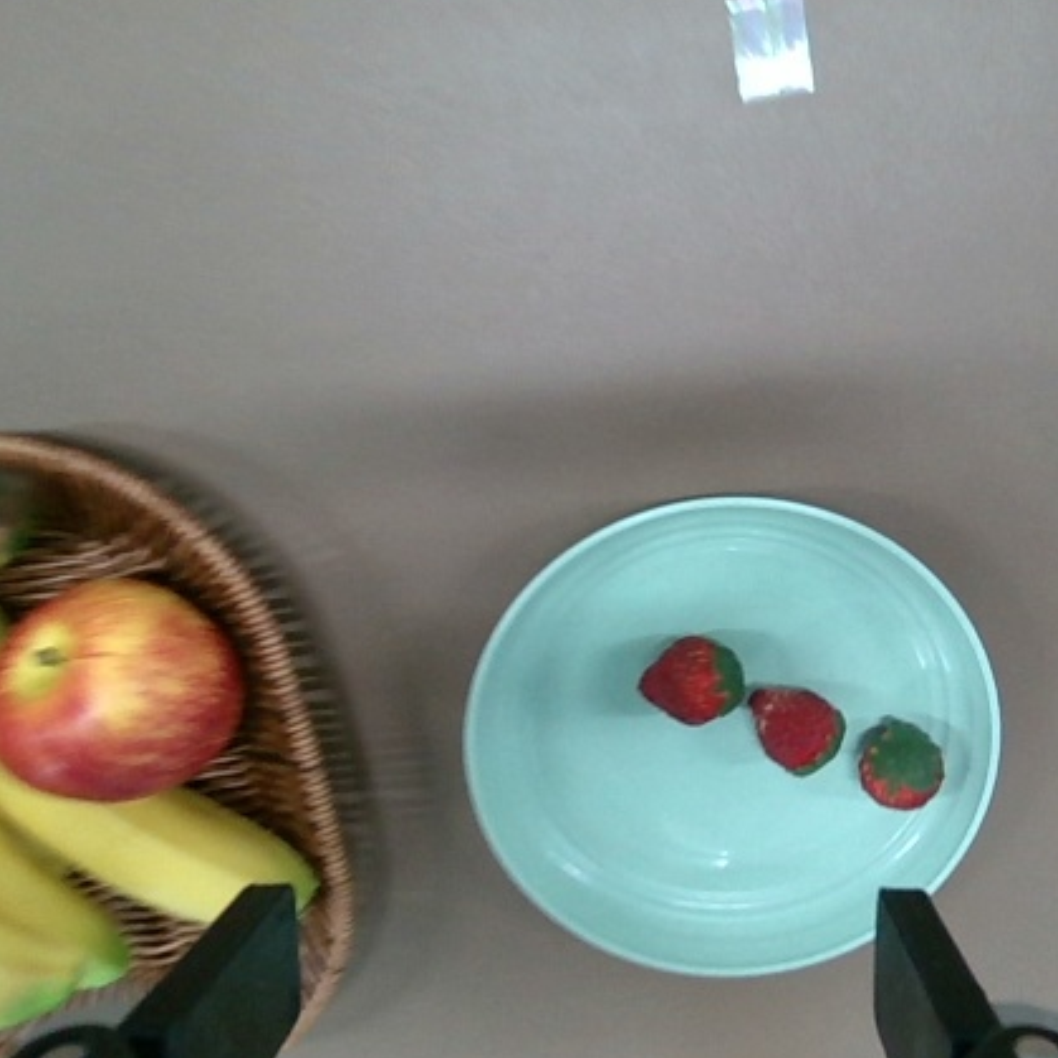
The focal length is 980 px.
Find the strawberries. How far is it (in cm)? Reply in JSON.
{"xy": [796, 725], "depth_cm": 35.2}
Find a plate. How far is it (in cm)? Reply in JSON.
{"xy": [597, 834], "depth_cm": 39.3}
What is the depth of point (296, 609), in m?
0.375
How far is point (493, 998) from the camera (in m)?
0.428
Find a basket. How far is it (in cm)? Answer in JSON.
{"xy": [279, 683], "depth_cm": 34.5}
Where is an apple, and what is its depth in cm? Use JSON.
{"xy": [117, 688], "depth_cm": 30.6}
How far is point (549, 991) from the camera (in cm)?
42.6
